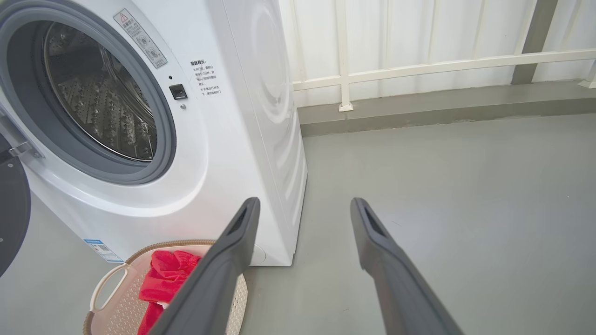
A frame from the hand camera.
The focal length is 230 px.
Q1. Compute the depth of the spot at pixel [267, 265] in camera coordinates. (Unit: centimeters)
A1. Roughly 56.7 centimeters.

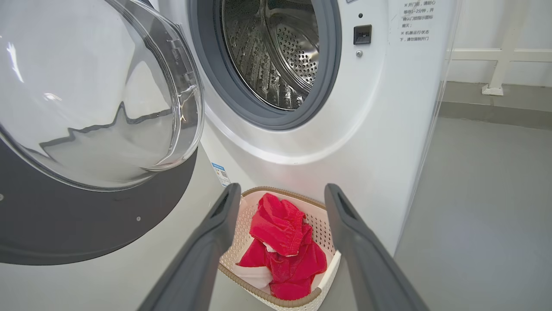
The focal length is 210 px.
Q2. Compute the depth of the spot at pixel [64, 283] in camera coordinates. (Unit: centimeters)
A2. Roughly 60.8 centimeters.

